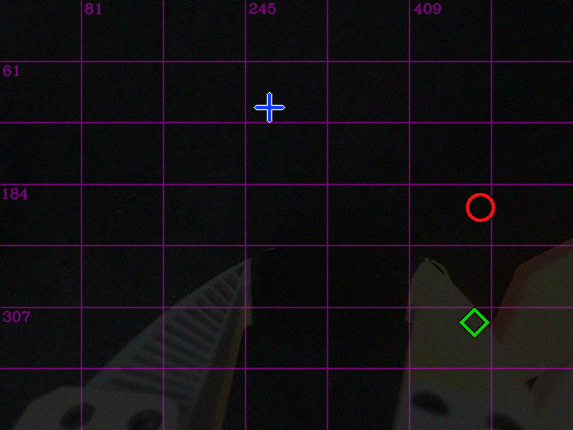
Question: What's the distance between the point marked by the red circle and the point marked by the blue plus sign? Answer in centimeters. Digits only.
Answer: 7.1

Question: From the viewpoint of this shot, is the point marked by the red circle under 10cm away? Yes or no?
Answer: no

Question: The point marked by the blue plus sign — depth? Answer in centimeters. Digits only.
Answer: 11.6

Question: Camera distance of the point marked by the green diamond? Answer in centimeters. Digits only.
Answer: 9.8

